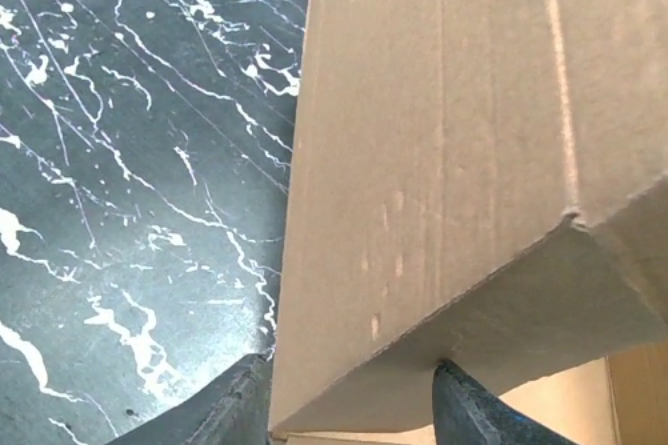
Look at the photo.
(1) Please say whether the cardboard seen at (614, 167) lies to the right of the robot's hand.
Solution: Yes
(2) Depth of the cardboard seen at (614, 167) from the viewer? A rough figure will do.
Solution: 3 in
